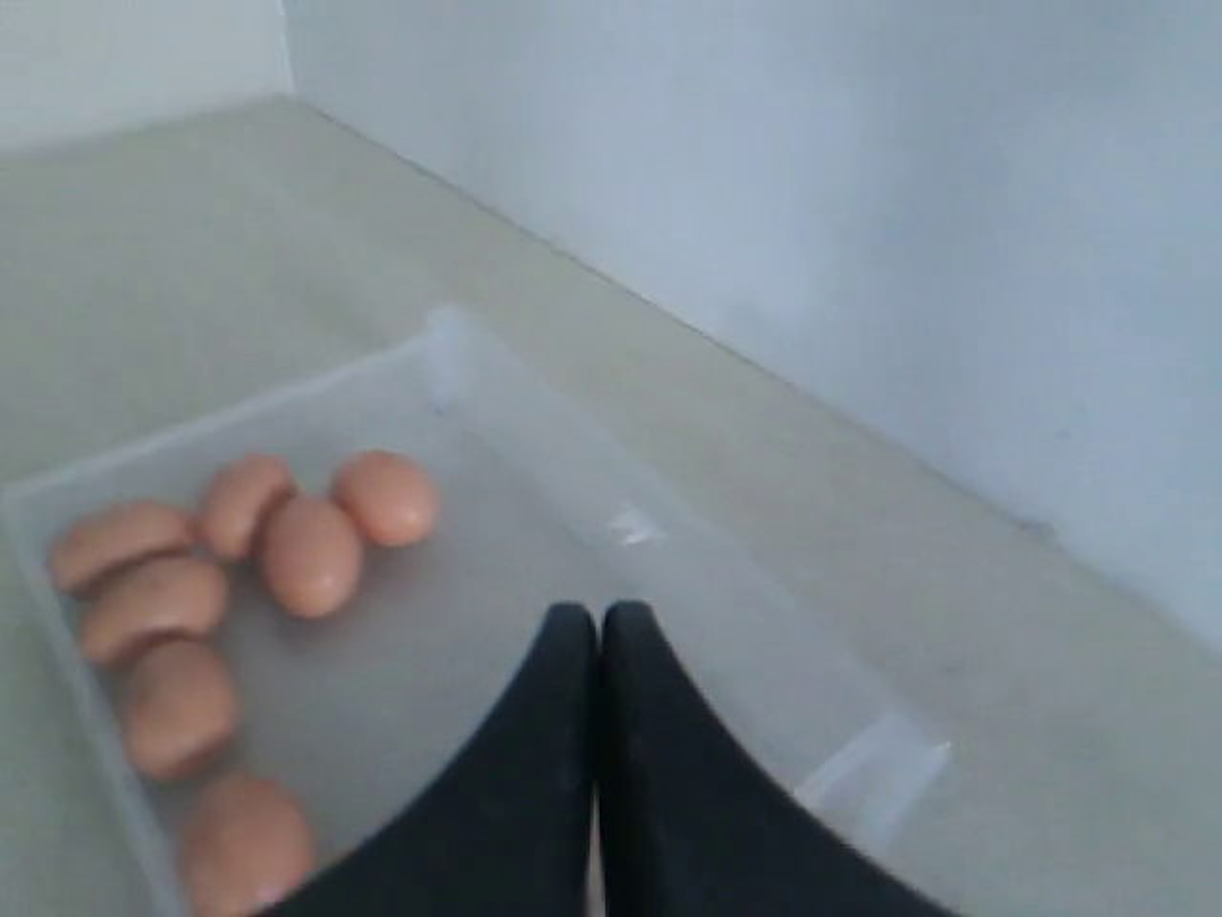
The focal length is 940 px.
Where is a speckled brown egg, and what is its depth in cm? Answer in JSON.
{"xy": [180, 698], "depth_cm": 35.7}
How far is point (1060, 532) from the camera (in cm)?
52.4
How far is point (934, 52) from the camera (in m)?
0.461
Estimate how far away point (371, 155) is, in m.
0.871
